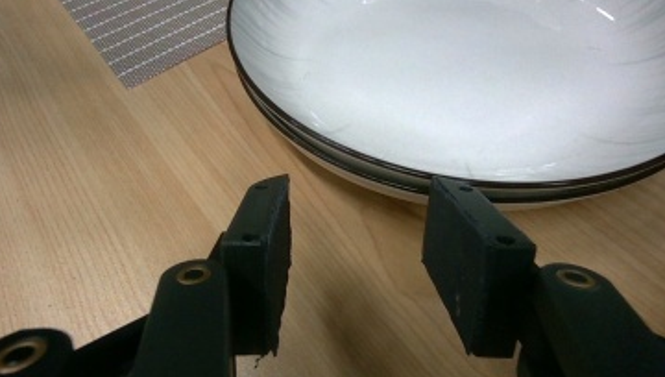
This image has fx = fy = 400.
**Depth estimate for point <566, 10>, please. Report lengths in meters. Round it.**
0.19

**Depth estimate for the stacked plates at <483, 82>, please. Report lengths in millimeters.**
170

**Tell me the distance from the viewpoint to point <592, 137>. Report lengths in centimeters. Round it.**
14

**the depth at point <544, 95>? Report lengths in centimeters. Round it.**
16

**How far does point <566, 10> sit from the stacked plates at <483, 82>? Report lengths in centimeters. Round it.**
6

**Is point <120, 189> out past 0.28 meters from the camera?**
no

